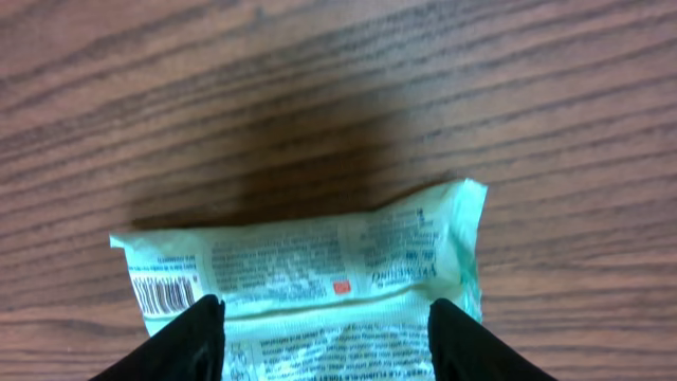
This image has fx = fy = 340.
Question: Distance from the end of the fingers to the green packet @ (328, 284), please.
Answer: 0.01 m.

